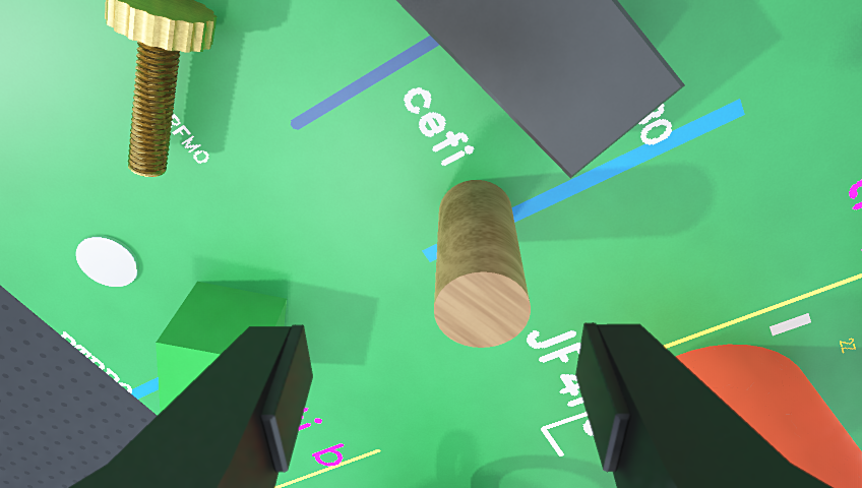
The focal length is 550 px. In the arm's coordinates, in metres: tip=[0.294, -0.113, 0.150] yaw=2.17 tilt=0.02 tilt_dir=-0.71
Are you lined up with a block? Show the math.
Block: pixel (555, 67)
Going straight down, the gripper lands at: (449, 110)
Offset right in the picture ≈ 0.029 m
Offset up in the picture ≈ 0.021 m
Picture right, in the arm's axes = (cos(yaw), sin(yaw)) = (cos(2.17), sin(2.17)) = (-0.564, 0.826)
Picture up, in the arm's axes = (-sin(yaw), cos(yaw)) = (-0.826, -0.564)
Move = offset right × picture right + offset up × picture up = 0.029 × (-0.564, 0.826) + 0.021 × (-0.826, -0.564) = (-0.034, 0.012) m
Goal = tip + move = (0.294, -0.113) + (-0.034, 0.012) = (0.260, -0.101) m
Length of the move = √((-0.034)² + 0.012²) = 0.036 m
Lined up (within 0.02 m)? 0.036 ≥ 0.02, so no
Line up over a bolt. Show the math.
Bolt: pixel (158, 68)
Going straight down, the gripper lands at: (449, 110)
Offset right in the picture ≈ -0.086 m
Offset up in the picture ≈ 0.019 m
Picture right, in the arm's axes = (cos(yaw), sin(yaw)) = (cos(2.17), sin(2.17)) = (-0.564, 0.826)
Picture up, in the arm's axes = (-sin(yaw), cos(yaw)) = (-0.826, -0.564)
Move = offset right × picture right + offset up × picture up = -0.086 × (-0.564, 0.826) + 0.019 × (-0.826, -0.564) = (0.033, -0.082) m
Goal = tip + move = (0.294, -0.113) + (0.033, -0.082) = (0.327, -0.195) m
Length of the move = √(0.033² + (-0.082)²) = 0.088 m
Lined up already (within 0.02 m)? 0.088 ≥ 0.02, so no
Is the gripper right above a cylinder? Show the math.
Cylinder: pixel (479, 267)
Going straight down, the gripper lands at: (449, 110)
Offset right in the picture ≈ 0.009 m
Offset up in the picture ≈ -0.026 m
Picture right, in the arm's axes = (cos(yaw), sin(yaw)) = (cos(2.17), sin(2.17)) = (-0.564, 0.826)
Picture up, in the arm's axes = (-sin(yaw), cos(yaw)) = (-0.826, -0.564)
Move = offset right × picture right + offset up × picture up = 0.009 × (-0.564, 0.826) + (-0.026) × (-0.826, -0.564) = (0.016, 0.022) m
Goal = tip + move = (0.294, -0.113) + (0.016, 0.022) = (0.310, -0.091) m
Length of the move = √(0.016² + 0.022²) = 0.027 m
Lined up (within 0.02 m)? 0.027 ≥ 0.02, so no
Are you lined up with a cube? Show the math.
Cube: pixel (208, 331)
Going straight down, the gripper lands at: (449, 110)
Offset right in the picture ≈ -0.090 m
Offset up in the picture ≈ -0.077 m
Picture right, in the arm's axes = (cos(yaw), sin(yaw)) = (cos(2.17), sin(2.17)) = (-0.564, 0.826)
Picture up, in the arm's axes = (-sin(yaw), cos(yaw)) = (-0.826, -0.564)
Move = offset right × picture right + offset up × picture up = -0.090 × (-0.564, 0.826) + (-0.077) × (-0.826, -0.564) = (0.114, -0.031) m
Goal = tip + move = (0.294, -0.113) + (0.114, -0.031) = (0.408, -0.144) m
Length of the move = √(0.114² + (-0.031)²) = 0.118 m
Lined up (within 0.02 m)? 0.118 ≥ 0.02, so no
